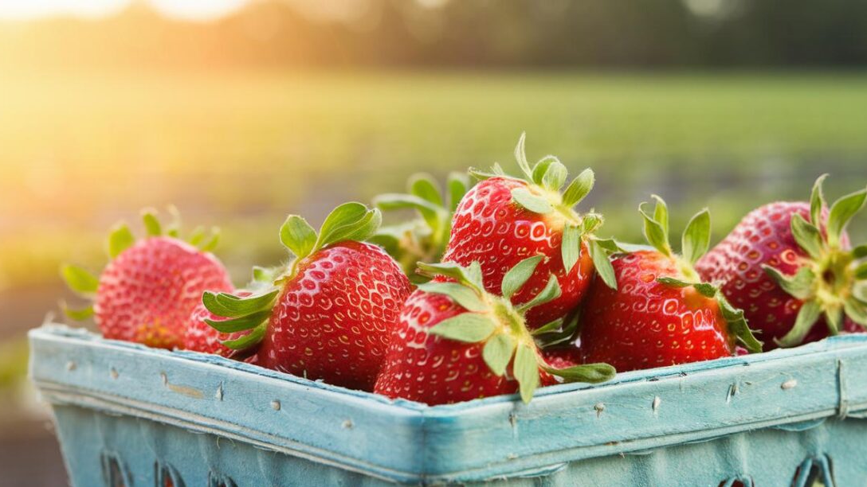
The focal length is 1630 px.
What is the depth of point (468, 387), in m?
0.285
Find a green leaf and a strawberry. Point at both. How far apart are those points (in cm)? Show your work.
Green leaf: pixel (584, 372), depth ≈ 28.6 cm
Strawberry: pixel (470, 339), depth ≈ 28.2 cm
Offset across the image ≈ 2.1 cm
Depth offset = 28.6 − 28.2 = 0.4 cm
Total distance = √(offset across the image² + depth offset²) = √(2.1² + 0.4²) = 2.1 cm
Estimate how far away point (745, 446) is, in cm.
31.2
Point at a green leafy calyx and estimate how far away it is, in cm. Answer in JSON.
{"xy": [501, 324], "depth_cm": 28.9}
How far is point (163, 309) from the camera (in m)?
0.372
